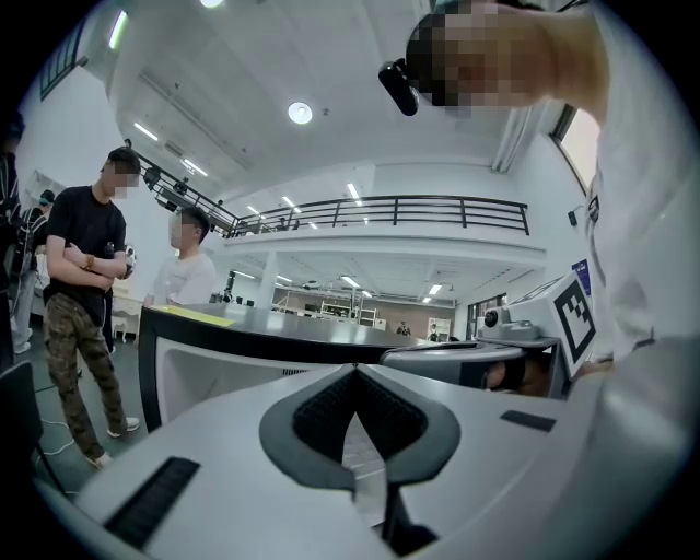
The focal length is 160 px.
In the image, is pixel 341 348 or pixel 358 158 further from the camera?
pixel 358 158

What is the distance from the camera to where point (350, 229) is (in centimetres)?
297.2

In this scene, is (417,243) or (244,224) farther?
(244,224)

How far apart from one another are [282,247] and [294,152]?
105.61 inches

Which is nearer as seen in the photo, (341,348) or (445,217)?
(341,348)

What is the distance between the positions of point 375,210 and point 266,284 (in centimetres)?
286.1

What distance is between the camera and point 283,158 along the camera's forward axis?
3.71 m

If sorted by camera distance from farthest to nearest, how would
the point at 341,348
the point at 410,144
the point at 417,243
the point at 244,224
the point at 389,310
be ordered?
the point at 389,310
the point at 244,224
the point at 410,144
the point at 417,243
the point at 341,348

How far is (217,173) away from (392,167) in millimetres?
5599

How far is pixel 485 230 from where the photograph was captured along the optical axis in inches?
88.80

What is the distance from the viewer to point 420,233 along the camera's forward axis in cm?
257.6

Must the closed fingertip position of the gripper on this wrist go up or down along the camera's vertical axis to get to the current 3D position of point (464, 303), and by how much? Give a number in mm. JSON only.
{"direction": "down", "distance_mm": 692}

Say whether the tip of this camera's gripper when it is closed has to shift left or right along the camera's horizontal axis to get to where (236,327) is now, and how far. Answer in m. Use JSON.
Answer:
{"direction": "left", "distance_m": 0.116}

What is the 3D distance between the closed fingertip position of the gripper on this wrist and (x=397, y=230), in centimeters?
286.7

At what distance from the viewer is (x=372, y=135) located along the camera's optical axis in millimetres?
3001

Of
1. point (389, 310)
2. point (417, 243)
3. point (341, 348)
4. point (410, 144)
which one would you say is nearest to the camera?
point (341, 348)

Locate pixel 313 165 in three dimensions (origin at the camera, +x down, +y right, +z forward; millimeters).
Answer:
(-3068, -1042, 3738)

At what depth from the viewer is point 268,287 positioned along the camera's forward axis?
3.41 metres

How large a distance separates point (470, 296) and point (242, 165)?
331.55 inches

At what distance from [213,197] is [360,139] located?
17.910 ft

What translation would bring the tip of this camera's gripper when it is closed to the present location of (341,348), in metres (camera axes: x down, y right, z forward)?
(0.014, -0.020, 0.052)

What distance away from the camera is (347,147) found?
10.786 feet

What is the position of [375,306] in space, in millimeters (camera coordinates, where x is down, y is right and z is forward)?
(895, 828, 5974)

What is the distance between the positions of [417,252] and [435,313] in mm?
3732

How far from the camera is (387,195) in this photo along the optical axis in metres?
3.23

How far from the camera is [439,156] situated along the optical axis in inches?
115.52

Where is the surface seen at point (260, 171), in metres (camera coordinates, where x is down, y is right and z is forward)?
(-3.376, -2.789, 4.057)
